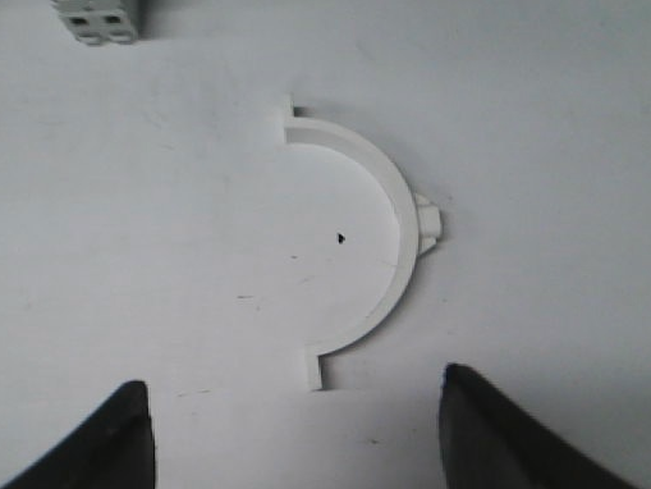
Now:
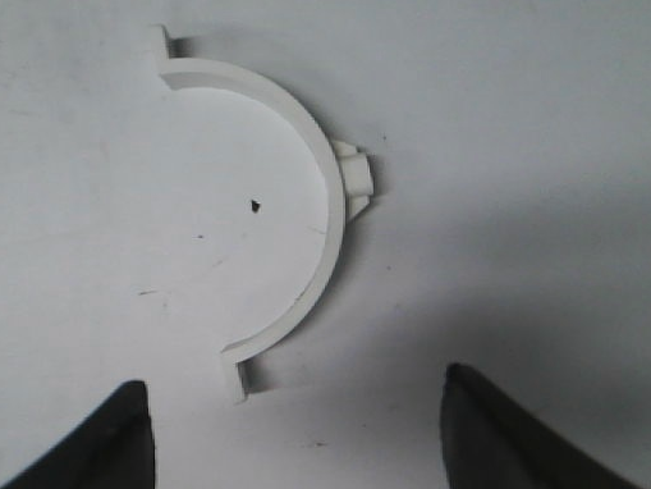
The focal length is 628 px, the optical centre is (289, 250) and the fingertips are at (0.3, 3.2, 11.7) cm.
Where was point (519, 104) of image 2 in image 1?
[559, 185]
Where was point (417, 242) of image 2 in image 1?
[470, 282]
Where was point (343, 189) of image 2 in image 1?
[418, 229]
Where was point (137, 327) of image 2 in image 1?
[232, 323]
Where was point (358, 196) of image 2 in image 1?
[428, 237]
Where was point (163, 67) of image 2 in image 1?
[288, 121]
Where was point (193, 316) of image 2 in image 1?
[279, 320]
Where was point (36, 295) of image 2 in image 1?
[152, 288]
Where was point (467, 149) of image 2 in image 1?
[516, 214]
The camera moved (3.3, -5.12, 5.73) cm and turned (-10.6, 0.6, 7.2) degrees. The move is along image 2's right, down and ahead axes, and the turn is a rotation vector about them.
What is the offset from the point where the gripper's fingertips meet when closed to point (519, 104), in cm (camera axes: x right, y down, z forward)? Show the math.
Match in image 1: (559, 185)
Lens distortion: small
Corrected for the turn = (559, 185) rotated by (10.6, -0.6, -7.2) degrees = (544, 30)
Disparity in y = 30 - 104 = -74 px
Pixels from centre = 30 - 250 = -220 px
Depth = (focal length × move down - pixels from centre × move ahead) / disparity = (628 × (-5.12) - (-220) × 5.73) / (-74) = (-3215.36 - (-1260.6)) / (-74) = -1954.76 / (-74) = 26.4 cm
Right of the camera = (x - centre x) × depth / focal length = (519 - 289) × 26.4 / 628 = 9.7 cm
Down from the camera = (y - centre y) × depth / focal length = (104 - 250) × 26.4 / 628 = -6.1 cm
Offset = (right, down, depth) - fingertips = (9.7, -6.1, 26.4) - (0.3, 3.2, 11.7) = (9.4, -9.3, 14.7) cm
Between the fingers? no
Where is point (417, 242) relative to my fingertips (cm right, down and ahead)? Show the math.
Match in image 1: (470, 282)
Lens distortion: small
Corrected for the turn = (470, 282) rotated by (10.6, -0.6, -7.2) degrees = (460, 143)
Disparity in y = 143 - 242 = -99 px
Pixels from centre = 143 - 250 = -107 px
Depth = (focal length × move down - pixels from centre × move ahead) / disparity = (628 × (-5.12) - (-107) × 5.73) / (-99) = (-3215.36 - (-613.11)) / (-99) = -2602.25 / (-99) = 26.3 cm
Right of the camera = (x - centre x) × depth / focal length = (417 - 289) × 26.3 / 628 = 5.4 cm
Down from the camera = (y - centre y) × depth / focal length = (242 - 250) × 26.3 / 628 = -0.3 cm
Offset = (right, down, depth) - fingertips = (5.4, -0.3, 26.3) - (0.3, 3.2, 11.7) = (5.1, -3.5, 14.6) cm
Between the fingers? no
